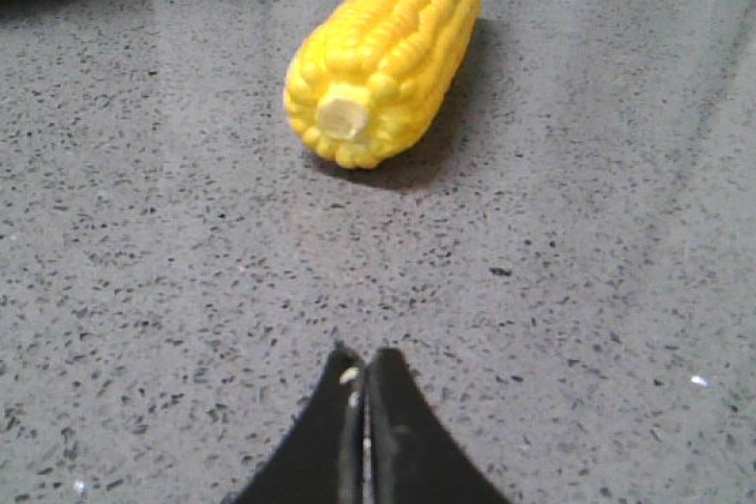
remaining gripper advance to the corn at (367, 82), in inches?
The corn at (367, 82) is 4 in ahead.
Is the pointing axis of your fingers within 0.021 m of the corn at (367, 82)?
no
